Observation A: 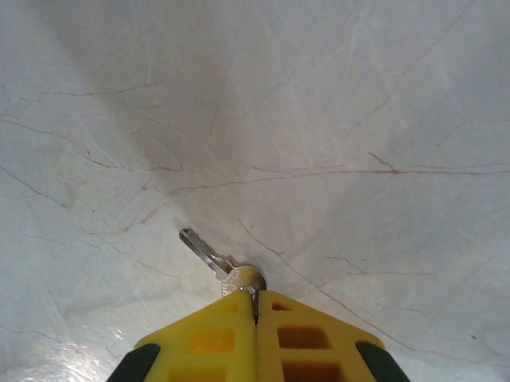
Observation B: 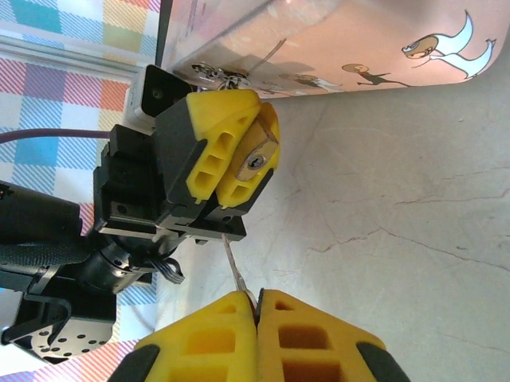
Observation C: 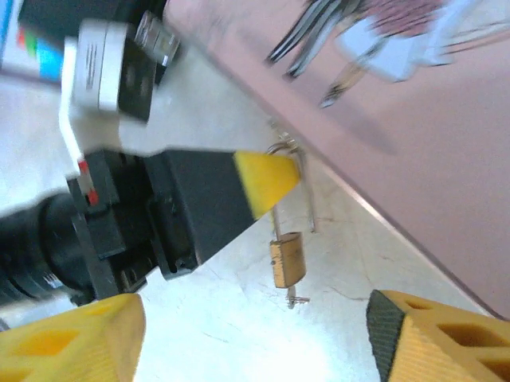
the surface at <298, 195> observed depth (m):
0.229
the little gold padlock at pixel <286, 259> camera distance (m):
0.170
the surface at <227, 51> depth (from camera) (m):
0.165
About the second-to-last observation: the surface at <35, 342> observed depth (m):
0.238
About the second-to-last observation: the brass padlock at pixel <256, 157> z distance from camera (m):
0.162
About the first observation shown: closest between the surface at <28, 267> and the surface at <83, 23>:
surface at <83, 23>
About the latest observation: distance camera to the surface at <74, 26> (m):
0.289
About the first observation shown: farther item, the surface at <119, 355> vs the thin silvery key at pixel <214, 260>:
surface at <119, 355>
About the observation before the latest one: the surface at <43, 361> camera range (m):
0.253
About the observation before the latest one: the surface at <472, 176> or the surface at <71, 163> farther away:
surface at <71, 163>
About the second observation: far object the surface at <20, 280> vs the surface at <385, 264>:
surface at <20, 280>
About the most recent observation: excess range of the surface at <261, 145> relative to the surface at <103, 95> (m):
0.103
